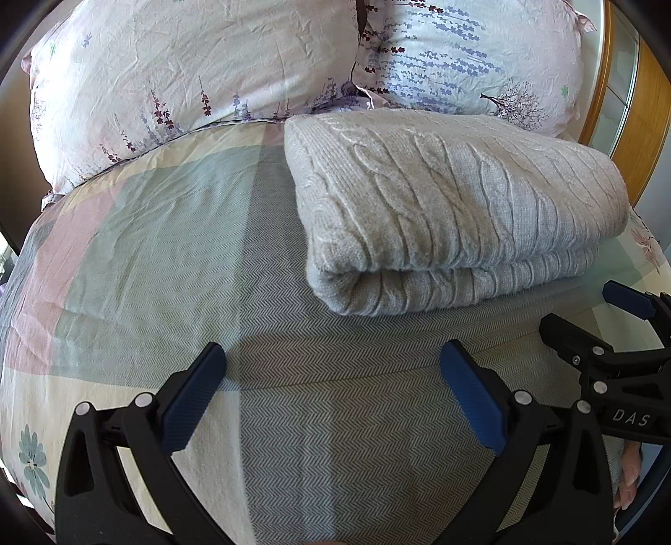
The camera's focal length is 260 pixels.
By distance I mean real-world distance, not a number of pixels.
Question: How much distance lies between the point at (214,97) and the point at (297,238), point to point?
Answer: Approx. 21.7 cm.

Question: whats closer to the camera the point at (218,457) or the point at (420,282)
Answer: The point at (218,457).

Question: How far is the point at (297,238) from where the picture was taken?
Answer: Approx. 13.6 cm.

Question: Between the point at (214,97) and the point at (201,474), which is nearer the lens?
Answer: The point at (201,474).

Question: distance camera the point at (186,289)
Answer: Approx. 11.5 cm.

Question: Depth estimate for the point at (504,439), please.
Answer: Approx. 4.9 cm.

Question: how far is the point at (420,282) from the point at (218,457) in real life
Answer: Approx. 10.7 cm.

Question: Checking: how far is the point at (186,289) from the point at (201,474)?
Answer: Approx. 8.8 cm.

